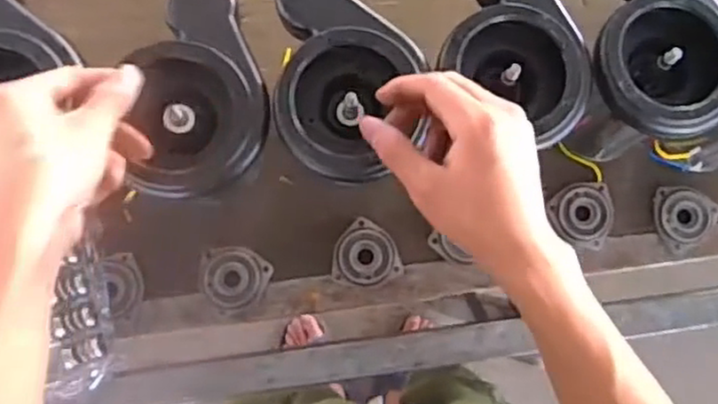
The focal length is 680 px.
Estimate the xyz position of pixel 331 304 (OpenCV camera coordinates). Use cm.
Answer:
(-2.5, 10.0, 67.6)

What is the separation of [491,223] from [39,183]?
0.826 feet

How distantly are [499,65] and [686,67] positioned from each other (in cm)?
15.6

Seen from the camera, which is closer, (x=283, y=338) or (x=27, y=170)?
(x=27, y=170)

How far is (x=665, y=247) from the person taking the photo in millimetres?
694

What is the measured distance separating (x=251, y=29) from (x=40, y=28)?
227mm

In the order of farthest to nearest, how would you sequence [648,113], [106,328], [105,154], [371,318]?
[371,318] → [106,328] → [648,113] → [105,154]

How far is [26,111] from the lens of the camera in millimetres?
417

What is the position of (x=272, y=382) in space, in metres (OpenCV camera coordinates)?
(-0.081, 0.172, 0.672)

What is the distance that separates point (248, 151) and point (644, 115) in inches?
12.30

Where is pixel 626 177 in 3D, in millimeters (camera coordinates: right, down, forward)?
(282, -26, 697)

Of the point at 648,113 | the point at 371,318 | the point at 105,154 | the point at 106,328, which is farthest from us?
the point at 371,318

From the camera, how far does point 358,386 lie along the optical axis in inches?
58.94

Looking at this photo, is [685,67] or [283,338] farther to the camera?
[283,338]

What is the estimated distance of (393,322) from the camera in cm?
148.0

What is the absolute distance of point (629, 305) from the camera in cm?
68.4

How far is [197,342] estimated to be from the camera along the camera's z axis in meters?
1.554

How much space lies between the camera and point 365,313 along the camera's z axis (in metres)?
1.465

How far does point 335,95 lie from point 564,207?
0.286 meters

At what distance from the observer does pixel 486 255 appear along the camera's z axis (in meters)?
0.407

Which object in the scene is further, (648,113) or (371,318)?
(371,318)

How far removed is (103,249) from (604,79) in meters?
0.492

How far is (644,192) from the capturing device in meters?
0.702
